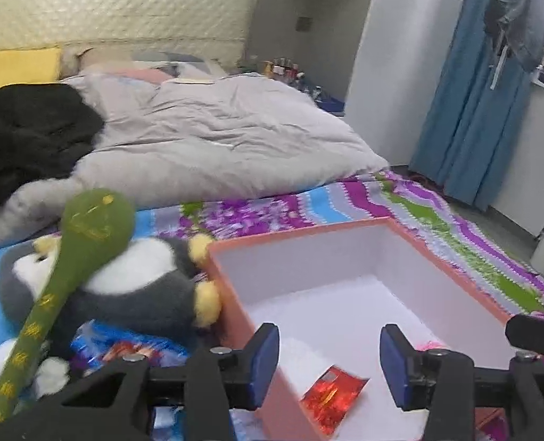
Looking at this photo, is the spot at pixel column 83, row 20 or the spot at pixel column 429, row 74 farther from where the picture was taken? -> The spot at pixel column 429, row 74.
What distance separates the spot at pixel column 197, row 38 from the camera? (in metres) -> 1.87 m.
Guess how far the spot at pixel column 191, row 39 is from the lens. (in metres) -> 1.85 m.
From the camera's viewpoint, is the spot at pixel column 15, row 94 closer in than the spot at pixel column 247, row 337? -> No.
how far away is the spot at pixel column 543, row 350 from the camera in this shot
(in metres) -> 0.17 m.
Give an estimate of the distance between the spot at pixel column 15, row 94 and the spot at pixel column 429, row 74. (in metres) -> 2.24 m.
